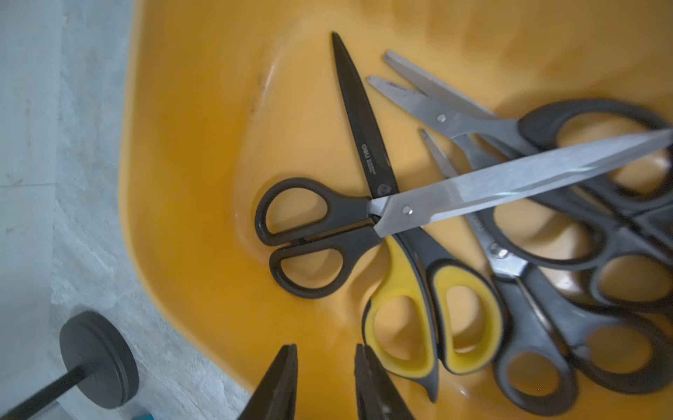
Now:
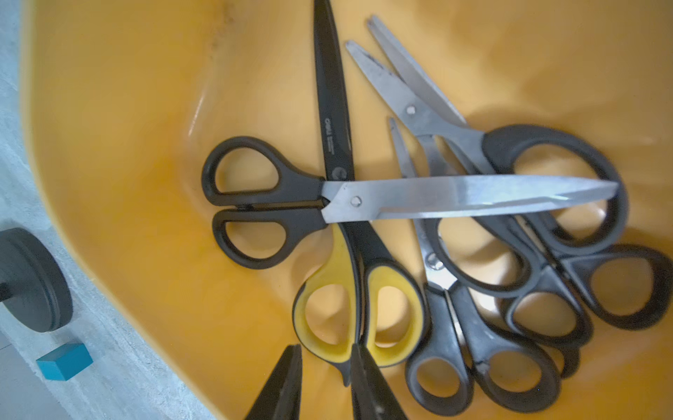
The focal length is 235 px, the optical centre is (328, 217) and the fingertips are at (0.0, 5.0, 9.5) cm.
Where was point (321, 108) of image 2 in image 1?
[356, 136]
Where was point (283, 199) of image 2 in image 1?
[335, 225]
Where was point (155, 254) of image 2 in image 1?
[228, 302]
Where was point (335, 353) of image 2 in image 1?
[414, 368]
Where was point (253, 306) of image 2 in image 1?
[322, 336]
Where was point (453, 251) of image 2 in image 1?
[515, 236]
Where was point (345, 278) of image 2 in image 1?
[409, 287]
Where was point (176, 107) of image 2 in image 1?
[226, 167]
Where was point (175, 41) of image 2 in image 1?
[225, 116]
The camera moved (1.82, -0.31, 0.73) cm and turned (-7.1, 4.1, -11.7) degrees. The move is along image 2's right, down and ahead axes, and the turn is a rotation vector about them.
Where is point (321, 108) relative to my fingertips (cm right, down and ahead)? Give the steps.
Match in image 1: (356, 136)
Lens distortion: small
Without the rotation = (356, 136) rotated by (7.1, -4.1, 11.7) degrees = (360, 109)
Parallax in x = 360 - 321 = 39 px
Pixels from centre = 360 - 328 = 32 px
Depth = (focal length · move right - pixels from centre · move ahead) / parallax = (235 · 1.82 - 32 · 0.73) / 39 = (427.7 - 23.36) / 39 = 404.34 / 39 = 10.4 cm
Right of the camera ≈ -0.3 cm
Down from the camera ≈ -4.6 cm
Offset = (right, down, depth) - fingertips = (-0.3, -4.6, 10.4) - (0.0, 5.0, 9.5) = (-0.3, -9.6, 0.9) cm
Would the fingertips close on that exact spot? no
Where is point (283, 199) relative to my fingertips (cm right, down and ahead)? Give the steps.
Match in image 1: (335, 225)
Lens distortion: small
Without the rotation = (335, 225) rotated by (7.1, -4.1, 11.7) degrees = (319, 196)
Parallax in x = 319 - 283 = 36 px
Pixels from centre = 319 - 328 = -9 px
Depth = (focal length · move right - pixels from centre · move ahead) / parallax = (235 · 1.82 - (-9) · 0.73) / 36 = (427.7 - (-6.57)) / 36 = 434.27 / 36 = 12.1 cm
Right of the camera = (x - centre x) · depth / focal length = (283 - 328) · 12.1 / 235 = -2.3 cm
Down from the camera = (y - centre y) · depth / focal length = (199 - 217) · 12.1 / 235 = -0.9 cm
Offset = (right, down, depth) - fingertips = (-2.3, -0.9, 12.1) - (0.0, 5.0, 9.5) = (-2.3, -5.9, 2.6) cm
Would the fingertips close on that exact spot? no
